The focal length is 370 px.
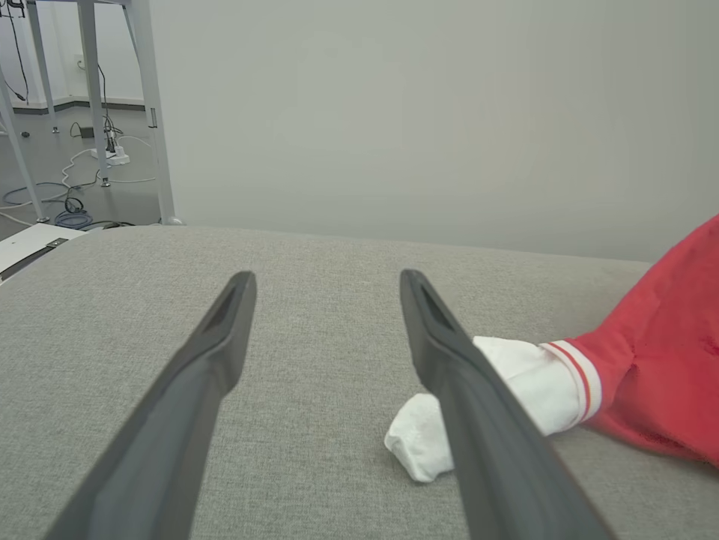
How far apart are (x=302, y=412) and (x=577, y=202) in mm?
675

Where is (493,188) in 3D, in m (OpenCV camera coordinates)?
(0.239, -0.148, 0.688)

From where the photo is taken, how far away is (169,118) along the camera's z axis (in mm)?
594

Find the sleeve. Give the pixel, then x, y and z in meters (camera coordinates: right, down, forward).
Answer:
[524,382], at (0.103, 0.070, 0.245)

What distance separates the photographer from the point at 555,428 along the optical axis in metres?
0.243

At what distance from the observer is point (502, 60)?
1.879 feet

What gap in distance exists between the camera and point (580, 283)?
1.433 feet

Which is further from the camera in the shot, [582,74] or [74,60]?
[74,60]

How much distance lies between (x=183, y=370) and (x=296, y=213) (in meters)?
0.653

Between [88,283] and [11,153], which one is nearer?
[88,283]

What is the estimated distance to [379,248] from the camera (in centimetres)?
45.2

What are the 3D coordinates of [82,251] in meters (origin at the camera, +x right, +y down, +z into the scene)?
(-0.315, -0.021, 0.378)

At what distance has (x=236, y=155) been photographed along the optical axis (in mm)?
636

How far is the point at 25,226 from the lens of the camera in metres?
1.033

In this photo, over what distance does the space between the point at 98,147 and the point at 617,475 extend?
5.627 feet

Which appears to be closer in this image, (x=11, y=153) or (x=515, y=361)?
(x=515, y=361)

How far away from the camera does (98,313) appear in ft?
0.946

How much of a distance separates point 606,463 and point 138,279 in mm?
395
